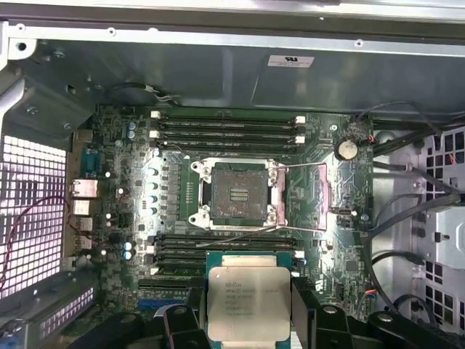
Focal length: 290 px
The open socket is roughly 8.6 centimeters across.
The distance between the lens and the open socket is 30.2 centimeters.
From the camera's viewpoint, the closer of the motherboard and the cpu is the cpu.
